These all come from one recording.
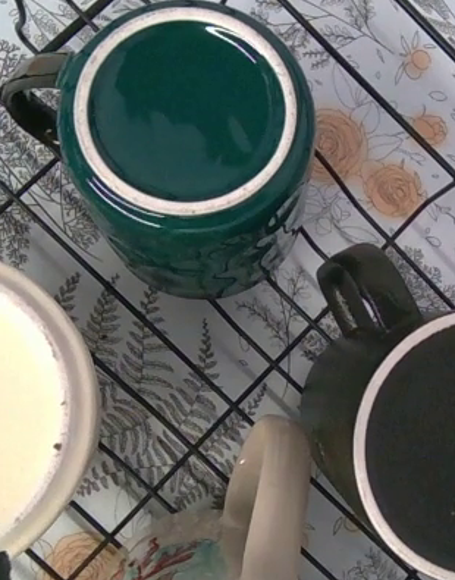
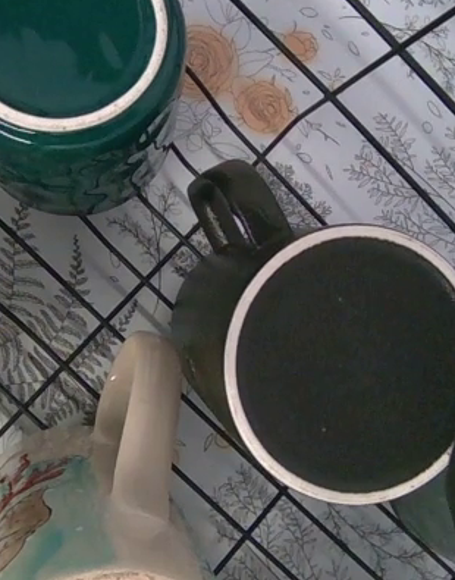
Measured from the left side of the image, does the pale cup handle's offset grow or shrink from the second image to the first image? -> Grow.
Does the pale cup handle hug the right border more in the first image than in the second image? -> Yes.
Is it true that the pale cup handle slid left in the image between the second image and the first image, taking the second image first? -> No.
